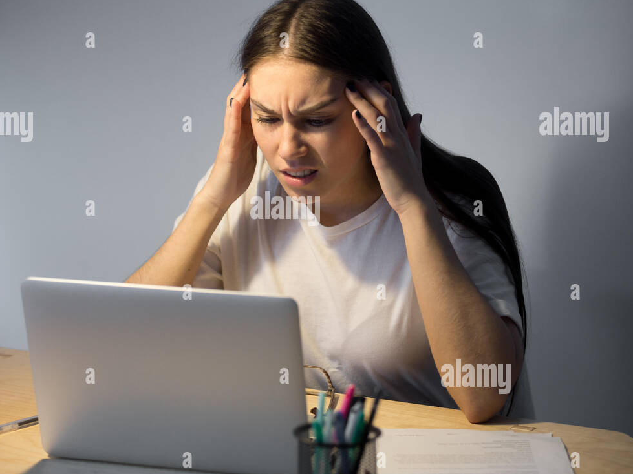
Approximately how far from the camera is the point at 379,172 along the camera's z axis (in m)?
1.39

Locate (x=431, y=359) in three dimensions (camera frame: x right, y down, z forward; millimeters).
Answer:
(232, 248, 1536)

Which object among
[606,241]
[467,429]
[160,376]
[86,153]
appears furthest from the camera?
[86,153]

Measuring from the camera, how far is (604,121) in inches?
77.4

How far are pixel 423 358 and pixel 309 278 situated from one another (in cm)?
29

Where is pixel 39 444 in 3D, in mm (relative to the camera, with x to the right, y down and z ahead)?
(-406, 304, 1089)

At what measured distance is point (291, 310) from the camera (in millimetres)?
909

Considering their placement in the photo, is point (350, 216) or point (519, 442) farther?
point (350, 216)

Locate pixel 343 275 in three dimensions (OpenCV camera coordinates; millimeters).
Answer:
(55, 81, 1588)

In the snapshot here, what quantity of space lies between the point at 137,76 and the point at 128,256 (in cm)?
60

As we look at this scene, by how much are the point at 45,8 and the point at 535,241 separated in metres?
1.79

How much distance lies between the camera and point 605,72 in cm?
195

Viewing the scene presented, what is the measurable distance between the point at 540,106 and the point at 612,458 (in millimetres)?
1129

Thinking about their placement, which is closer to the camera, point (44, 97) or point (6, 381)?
point (6, 381)

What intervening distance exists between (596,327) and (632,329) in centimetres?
9

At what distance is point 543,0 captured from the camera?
1984 mm

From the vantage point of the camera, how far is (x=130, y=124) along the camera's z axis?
2505 mm

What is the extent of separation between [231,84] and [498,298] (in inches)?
50.8

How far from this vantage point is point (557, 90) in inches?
78.5

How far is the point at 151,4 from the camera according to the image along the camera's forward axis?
2.44 m

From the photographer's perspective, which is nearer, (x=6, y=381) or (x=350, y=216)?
(x=6, y=381)

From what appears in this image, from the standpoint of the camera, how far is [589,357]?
2061mm

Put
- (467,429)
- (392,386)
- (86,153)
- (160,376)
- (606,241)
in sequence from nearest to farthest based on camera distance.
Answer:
(160,376) < (467,429) < (392,386) < (606,241) < (86,153)
